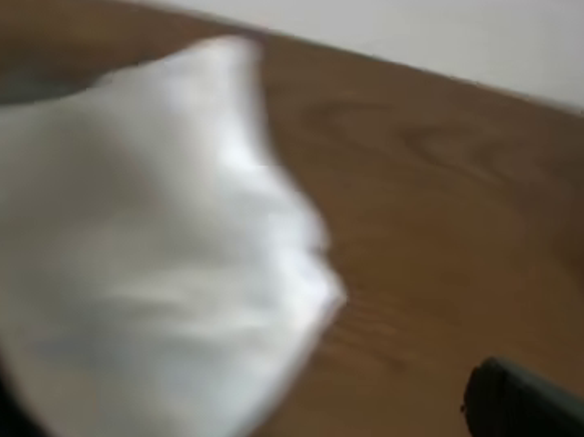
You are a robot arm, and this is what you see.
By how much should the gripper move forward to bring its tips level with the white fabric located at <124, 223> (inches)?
6.1
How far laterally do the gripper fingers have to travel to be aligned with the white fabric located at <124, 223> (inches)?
left by 1.8
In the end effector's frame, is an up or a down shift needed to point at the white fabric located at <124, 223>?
down
